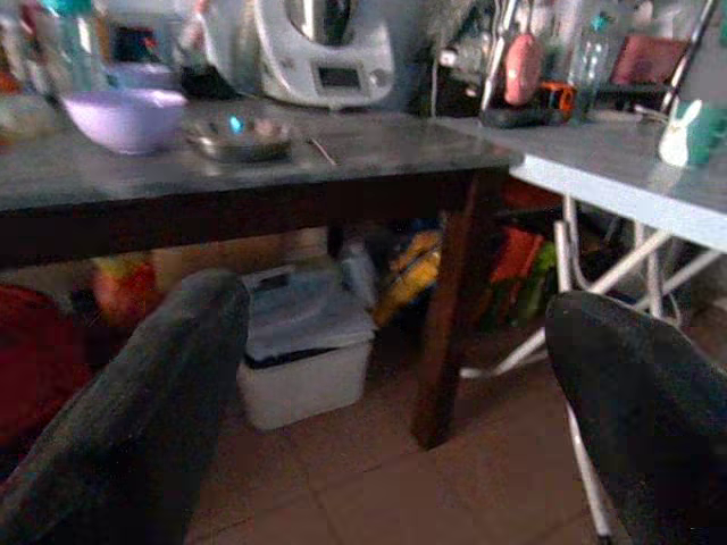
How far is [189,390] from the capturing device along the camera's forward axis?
0.230 ft

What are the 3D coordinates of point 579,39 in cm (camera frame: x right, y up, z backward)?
(49.0, 53.8, -104.2)

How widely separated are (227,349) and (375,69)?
1.006m

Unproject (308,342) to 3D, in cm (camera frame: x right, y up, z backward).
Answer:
(-13.1, -15.6, -102.5)

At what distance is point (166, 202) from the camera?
20.29 inches

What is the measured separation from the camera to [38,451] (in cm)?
5.8

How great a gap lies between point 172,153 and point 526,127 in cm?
71.3

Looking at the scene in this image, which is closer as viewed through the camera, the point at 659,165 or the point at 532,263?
the point at 659,165

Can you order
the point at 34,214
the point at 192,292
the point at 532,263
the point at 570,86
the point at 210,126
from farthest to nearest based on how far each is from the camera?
the point at 532,263 > the point at 570,86 > the point at 210,126 > the point at 34,214 > the point at 192,292

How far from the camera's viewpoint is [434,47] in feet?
3.773

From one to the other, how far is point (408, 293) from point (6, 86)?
0.922 metres

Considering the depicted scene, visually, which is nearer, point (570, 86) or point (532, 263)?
point (570, 86)

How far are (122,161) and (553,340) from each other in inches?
23.52

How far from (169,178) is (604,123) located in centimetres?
99.2

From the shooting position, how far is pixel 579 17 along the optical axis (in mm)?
1049

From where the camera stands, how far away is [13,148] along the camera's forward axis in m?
0.590

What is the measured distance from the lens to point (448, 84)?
1.145 meters

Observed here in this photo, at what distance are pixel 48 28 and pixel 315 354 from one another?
77.0 centimetres

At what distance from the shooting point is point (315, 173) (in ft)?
1.914

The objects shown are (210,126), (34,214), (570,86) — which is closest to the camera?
(34,214)

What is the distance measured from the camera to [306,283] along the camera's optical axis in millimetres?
1167

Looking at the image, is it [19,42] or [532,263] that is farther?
[532,263]

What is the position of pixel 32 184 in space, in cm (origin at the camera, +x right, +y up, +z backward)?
(-35.6, 9.4, -48.3)
